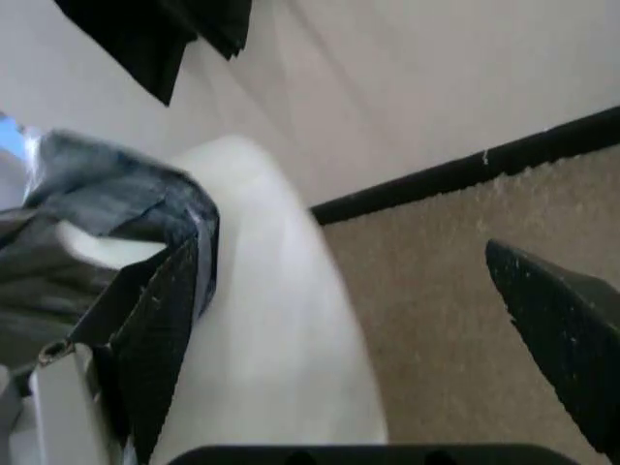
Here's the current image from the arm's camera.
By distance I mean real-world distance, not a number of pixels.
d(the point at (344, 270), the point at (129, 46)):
45 cm
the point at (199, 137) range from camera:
59 cm
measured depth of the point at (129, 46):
35 cm
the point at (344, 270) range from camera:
64 cm
